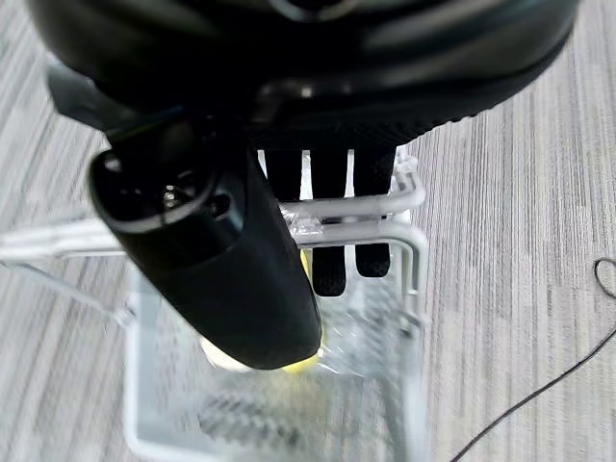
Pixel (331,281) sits 14.2 cm from the camera.
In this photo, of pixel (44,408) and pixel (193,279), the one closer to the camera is pixel (193,279).
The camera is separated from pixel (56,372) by 55.0 cm.
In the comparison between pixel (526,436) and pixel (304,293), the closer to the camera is pixel (304,293).
